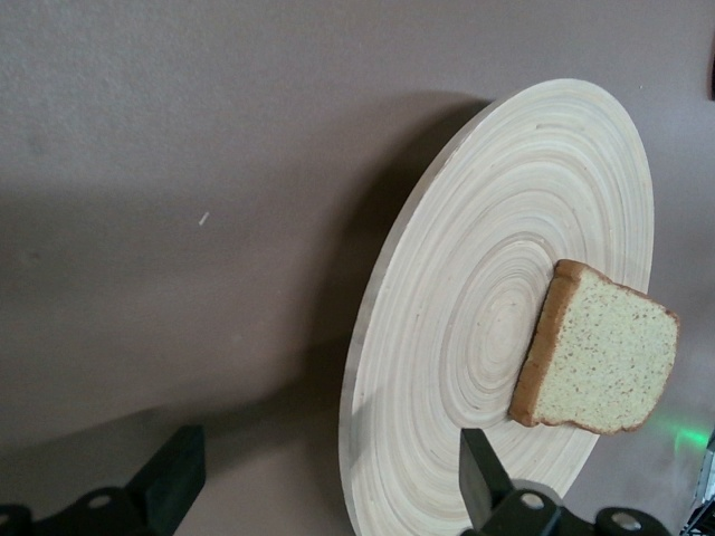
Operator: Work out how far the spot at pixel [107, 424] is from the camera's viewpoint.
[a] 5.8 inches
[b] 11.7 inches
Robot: [a]
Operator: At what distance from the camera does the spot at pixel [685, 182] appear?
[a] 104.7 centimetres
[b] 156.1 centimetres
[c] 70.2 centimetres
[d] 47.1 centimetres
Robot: [d]
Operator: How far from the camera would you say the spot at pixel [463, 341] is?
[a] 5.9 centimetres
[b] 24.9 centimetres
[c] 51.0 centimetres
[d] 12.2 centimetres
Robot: [b]
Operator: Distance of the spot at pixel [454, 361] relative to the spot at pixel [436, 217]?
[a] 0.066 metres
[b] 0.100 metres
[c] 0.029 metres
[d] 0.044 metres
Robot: [b]
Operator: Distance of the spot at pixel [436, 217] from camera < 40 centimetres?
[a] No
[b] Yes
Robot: [b]
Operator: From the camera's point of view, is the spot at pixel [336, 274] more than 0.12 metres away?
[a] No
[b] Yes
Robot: [b]
